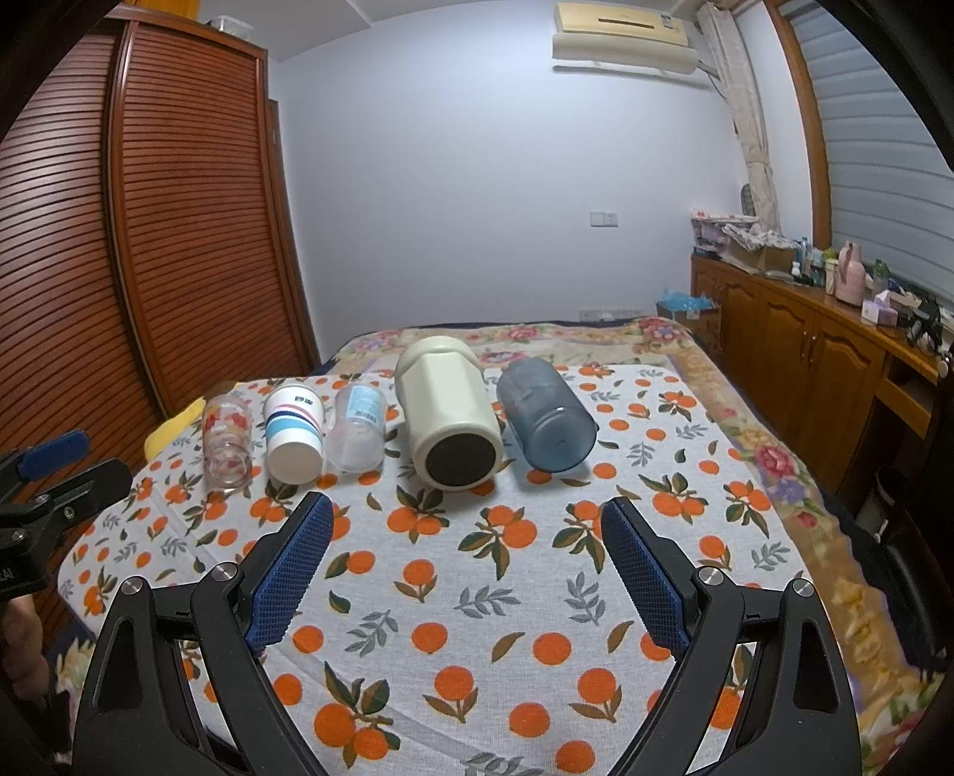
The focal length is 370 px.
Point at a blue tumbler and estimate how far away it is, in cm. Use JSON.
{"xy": [554, 429], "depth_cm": 27.4}
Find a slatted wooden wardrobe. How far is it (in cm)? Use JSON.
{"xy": [157, 324], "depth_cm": 67.4}
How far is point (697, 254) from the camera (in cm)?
180.8
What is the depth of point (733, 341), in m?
1.503
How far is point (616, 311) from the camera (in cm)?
214.5
